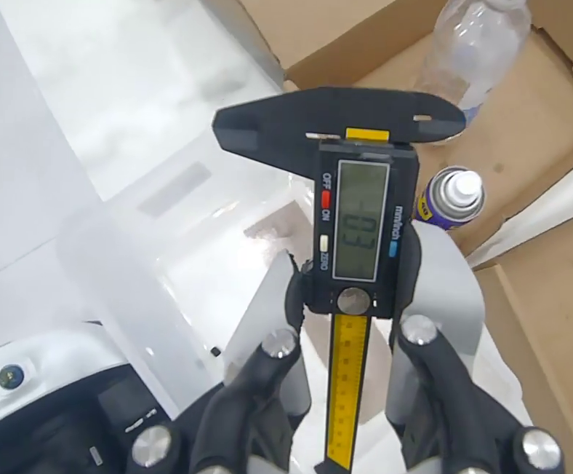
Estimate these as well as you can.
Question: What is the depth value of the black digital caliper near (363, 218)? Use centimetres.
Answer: 11.0

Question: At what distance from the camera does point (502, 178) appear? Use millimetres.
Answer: 330

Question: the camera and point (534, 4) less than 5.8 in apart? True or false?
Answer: False.

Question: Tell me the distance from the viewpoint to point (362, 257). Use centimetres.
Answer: 11.4

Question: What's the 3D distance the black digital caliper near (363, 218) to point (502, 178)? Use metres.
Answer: 0.301

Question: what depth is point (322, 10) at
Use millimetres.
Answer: 323

